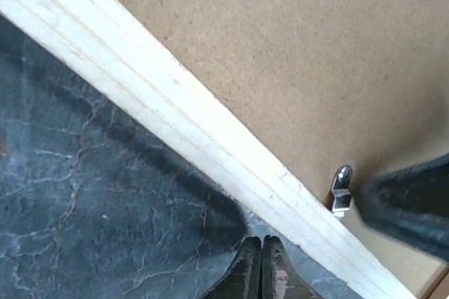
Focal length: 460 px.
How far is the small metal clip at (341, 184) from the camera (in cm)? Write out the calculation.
True span ≈ 1.9 cm
Opposite edges: (339, 218), (343, 165)
Span in the image = √((343 − 339)² + (218 − 165)²) = 53 px
Distance = focal length × true span / span in the image = 460 × 1.9 / 53 = 16.5 cm
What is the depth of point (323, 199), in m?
0.153
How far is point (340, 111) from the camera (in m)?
0.139
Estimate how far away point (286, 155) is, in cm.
13.4
